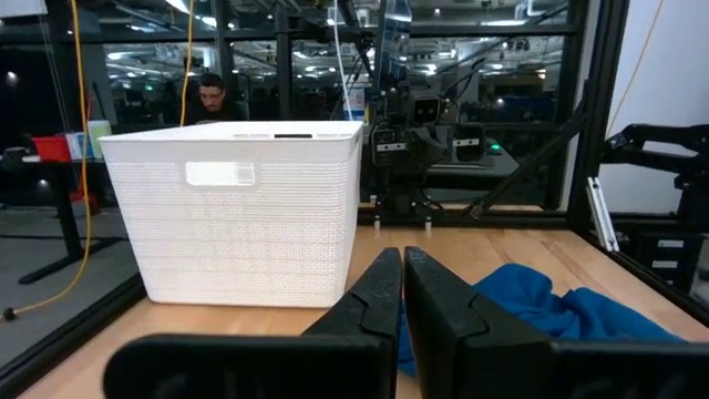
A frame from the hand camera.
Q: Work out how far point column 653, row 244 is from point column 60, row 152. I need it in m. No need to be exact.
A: Best guess: 2.63 m.
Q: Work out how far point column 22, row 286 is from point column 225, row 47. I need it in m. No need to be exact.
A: Best guess: 2.40 m.
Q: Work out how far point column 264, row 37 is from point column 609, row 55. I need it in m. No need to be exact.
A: Best guess: 3.21 m.
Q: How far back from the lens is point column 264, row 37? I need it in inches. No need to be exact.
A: Around 129 in.
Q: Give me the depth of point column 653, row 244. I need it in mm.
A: The depth is 710 mm.
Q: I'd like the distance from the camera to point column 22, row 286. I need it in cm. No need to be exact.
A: Roughly 219 cm from the viewpoint.
